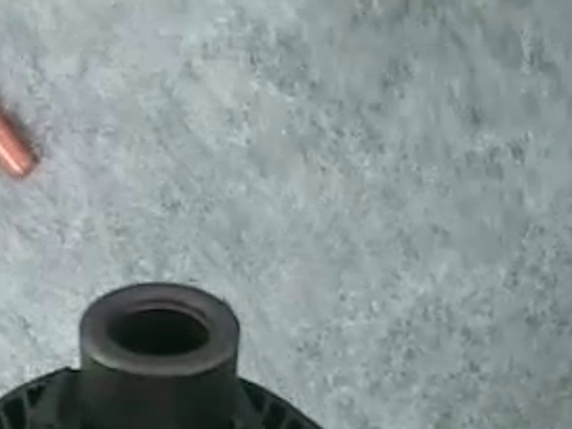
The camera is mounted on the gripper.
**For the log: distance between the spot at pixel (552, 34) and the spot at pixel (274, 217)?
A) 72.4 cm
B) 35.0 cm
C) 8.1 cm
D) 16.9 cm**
C)

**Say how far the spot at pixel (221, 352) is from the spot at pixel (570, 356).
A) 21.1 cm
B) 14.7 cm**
B)

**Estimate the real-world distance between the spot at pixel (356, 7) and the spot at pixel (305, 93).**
2.5 cm

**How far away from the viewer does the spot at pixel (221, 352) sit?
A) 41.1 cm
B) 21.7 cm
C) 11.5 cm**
C)

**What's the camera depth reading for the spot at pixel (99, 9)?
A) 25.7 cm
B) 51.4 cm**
A)

